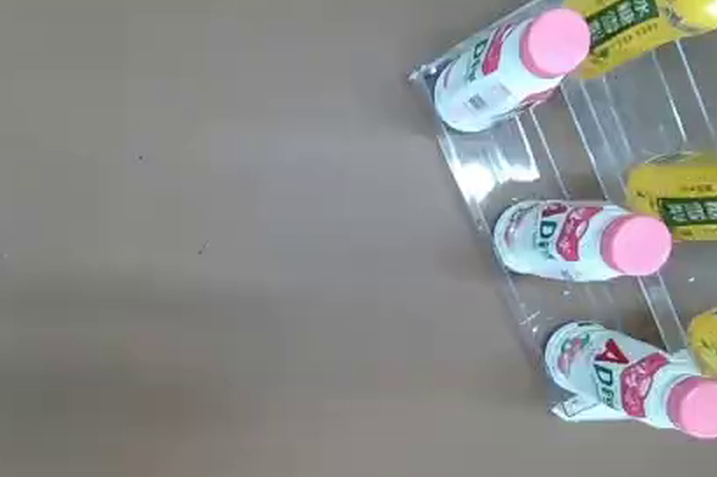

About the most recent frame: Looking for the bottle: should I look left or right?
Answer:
right
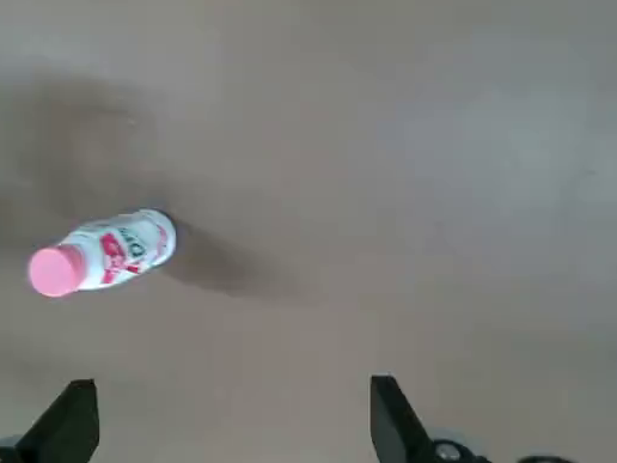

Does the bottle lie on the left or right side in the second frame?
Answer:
left
